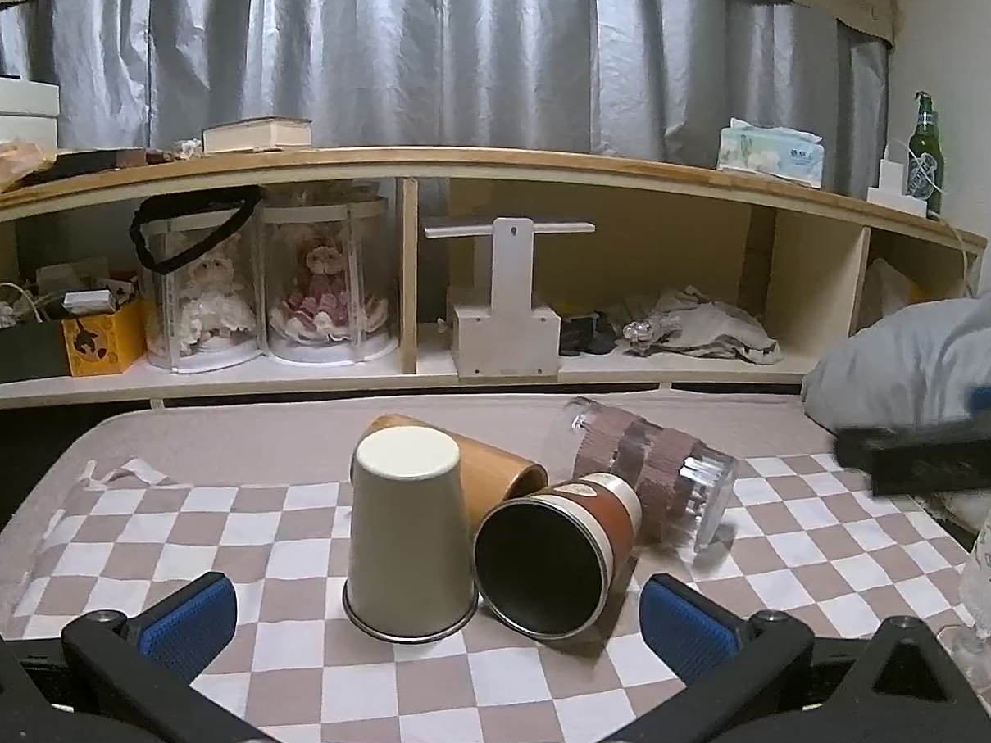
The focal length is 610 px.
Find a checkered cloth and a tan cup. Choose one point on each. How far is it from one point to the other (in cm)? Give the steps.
Checkered cloth: at (824, 553), depth ≈ 39.2 cm
Tan cup: at (551, 553), depth ≈ 34.1 cm
Difference across the image ≈ 23.0 cm
Depth difference = 39.2 - 34.1 = 5.1 cm
Straight-line distance = sqrt(difference across the image^2 + depth difference^2) = sqrt(23.0^2 + 5.1^2) = 23.6 cm
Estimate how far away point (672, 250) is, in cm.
98.8
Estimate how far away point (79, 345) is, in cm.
77.1
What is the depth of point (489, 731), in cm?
28.2
